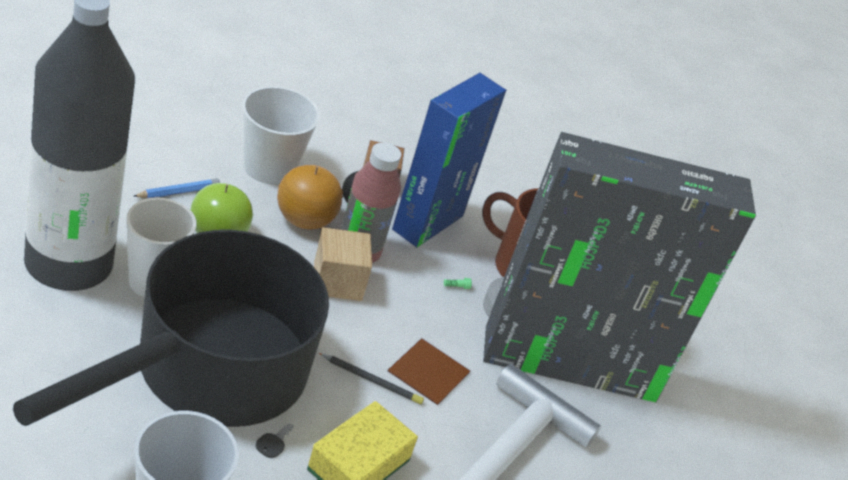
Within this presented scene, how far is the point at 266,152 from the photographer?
1474mm

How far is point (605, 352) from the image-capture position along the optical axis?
136.1cm

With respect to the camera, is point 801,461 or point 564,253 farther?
point 801,461

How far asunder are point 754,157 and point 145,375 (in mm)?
912

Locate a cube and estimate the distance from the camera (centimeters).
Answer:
(344, 262), 137.1 centimeters

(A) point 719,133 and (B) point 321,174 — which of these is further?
(A) point 719,133

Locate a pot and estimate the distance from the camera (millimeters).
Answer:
[217,315], 1340 millimeters

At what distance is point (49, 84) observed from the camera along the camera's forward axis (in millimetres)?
1172

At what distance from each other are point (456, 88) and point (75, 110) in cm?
41.6

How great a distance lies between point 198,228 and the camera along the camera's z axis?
139.2 centimetres

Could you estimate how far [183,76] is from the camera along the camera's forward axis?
1.62 m

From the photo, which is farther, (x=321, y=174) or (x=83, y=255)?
(x=321, y=174)

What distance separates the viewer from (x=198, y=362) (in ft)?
3.90

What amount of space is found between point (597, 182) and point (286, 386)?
0.34 metres

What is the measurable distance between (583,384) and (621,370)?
44mm

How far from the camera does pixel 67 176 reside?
4.019 feet

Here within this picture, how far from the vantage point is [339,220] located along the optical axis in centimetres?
149.6

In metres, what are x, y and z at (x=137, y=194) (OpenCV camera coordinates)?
(-0.307, -0.049, 1.438)

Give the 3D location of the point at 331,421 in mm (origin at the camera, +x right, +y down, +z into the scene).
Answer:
(-88, 173, 1279)
